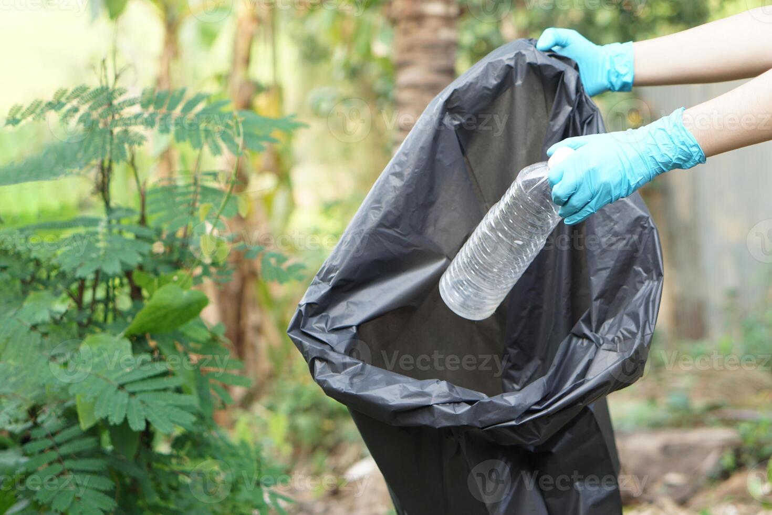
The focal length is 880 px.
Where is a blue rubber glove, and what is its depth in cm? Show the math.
Position in the image: (619, 164)
Endpoints: (553, 192), (690, 133)
Size in pixels = sqrt((690 - 553)^2 + (192 - 133)^2) = 149 px
Actual size: about 14.6 cm
Distance = focal length * actual size / size in pixels = 880 * 14.6 / 149 = 86.2 cm
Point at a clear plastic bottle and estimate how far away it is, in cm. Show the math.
Position in the image: (502, 243)
Endpoints: (456, 312), (567, 147)
Size in pixels = sqrt((567 - 456)^2 + (312 - 147)^2) = 199 px
Actual size: about 20.5 cm
Distance = focal length * actual size / size in pixels = 880 * 20.5 / 199 = 90.7 cm
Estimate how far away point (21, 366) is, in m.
1.026
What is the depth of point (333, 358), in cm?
85.4
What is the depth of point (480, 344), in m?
0.974
